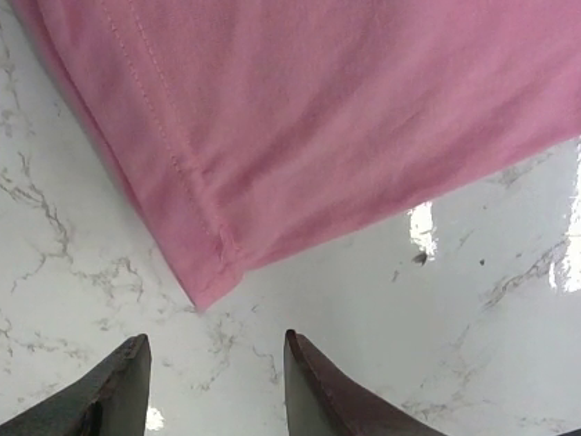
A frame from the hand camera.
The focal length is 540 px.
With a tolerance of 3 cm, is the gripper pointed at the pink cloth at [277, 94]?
nope
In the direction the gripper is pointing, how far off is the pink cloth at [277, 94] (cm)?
5.7 cm
